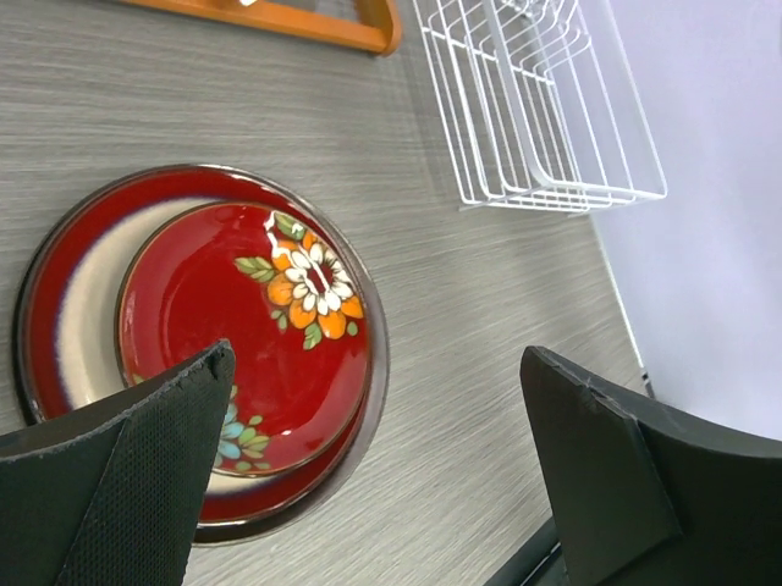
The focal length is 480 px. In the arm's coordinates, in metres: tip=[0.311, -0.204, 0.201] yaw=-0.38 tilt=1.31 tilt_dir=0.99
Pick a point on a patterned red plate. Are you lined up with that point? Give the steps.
Patterned red plate: at (232, 318)
Spot straight below the gripper: (191, 413)
Error right in the image ~ 0.004 m
Error up in the image ~ 0.051 m
Image right, in the arm's axes = (cos(yaw), sin(yaw)) = (cos(-0.38), sin(-0.38)) = (0.929, -0.371)
Image up, in the arm's axes = (-sin(yaw), cos(yaw)) = (0.371, 0.929)
Move = error right * image right + error up * image up = 0.004 * (0.929, -0.371) + 0.051 * (0.371, 0.929) = (0.023, 0.046) m
Goal = tip + move = (0.311, -0.204) + (0.023, 0.046) = (0.334, -0.158) m
Length of the move = sqrt(0.023**2 + 0.046**2) = 0.051 m
Lined up (within 0.02 m)? 0.051 >= 0.02, so no
